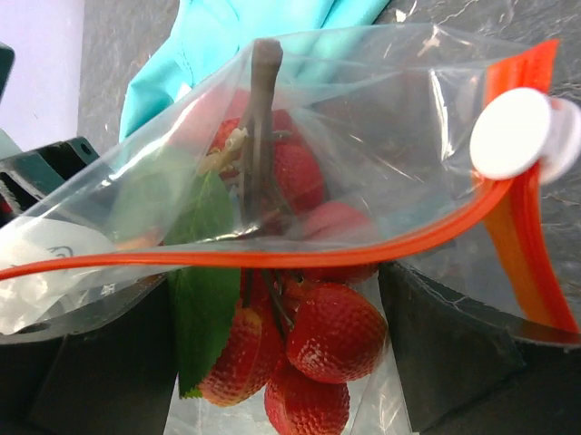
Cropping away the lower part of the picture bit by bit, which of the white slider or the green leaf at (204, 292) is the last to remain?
The white slider

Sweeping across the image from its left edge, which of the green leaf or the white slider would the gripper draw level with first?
The green leaf

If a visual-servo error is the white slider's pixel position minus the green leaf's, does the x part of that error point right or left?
Right

